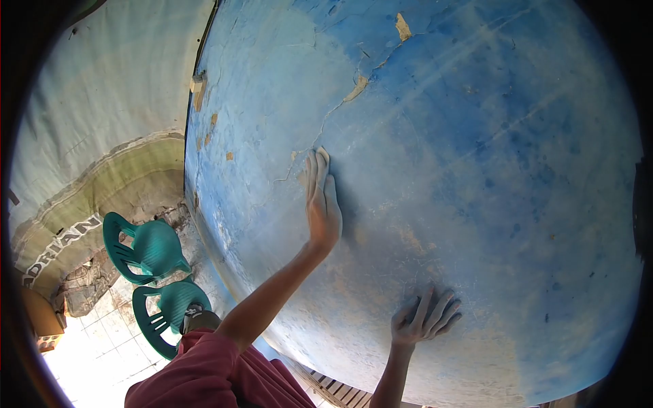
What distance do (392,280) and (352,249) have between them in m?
0.101

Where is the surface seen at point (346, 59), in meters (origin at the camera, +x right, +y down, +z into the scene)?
(0.025, -0.238, 0.266)

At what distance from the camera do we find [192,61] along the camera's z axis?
0.572 metres

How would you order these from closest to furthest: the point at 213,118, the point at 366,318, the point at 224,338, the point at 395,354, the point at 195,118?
the point at 224,338 → the point at 395,354 → the point at 366,318 → the point at 213,118 → the point at 195,118

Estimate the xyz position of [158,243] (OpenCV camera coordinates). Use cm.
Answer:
(-113.0, 21.8, 101.0)

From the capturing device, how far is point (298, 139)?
1.320 ft

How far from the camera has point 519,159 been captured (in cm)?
16.7

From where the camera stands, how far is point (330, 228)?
1.175 feet

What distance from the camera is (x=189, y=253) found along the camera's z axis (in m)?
1.678

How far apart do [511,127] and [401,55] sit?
0.171 m

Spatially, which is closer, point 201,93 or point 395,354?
point 395,354

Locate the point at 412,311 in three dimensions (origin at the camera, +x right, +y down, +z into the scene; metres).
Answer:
(0.154, 0.189, 0.337)

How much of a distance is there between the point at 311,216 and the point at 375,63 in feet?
0.907

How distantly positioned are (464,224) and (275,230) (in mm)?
496

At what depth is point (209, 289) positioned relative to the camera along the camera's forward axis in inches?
64.76

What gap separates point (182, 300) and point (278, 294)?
1.190 meters

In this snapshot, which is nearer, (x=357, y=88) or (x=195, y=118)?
(x=357, y=88)

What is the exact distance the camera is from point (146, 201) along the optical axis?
54.19 inches

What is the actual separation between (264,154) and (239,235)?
477mm

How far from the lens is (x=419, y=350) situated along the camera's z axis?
1.227ft

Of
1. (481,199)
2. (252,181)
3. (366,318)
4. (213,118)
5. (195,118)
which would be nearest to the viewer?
(481,199)

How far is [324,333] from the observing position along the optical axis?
0.685 metres

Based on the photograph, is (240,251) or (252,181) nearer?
(252,181)
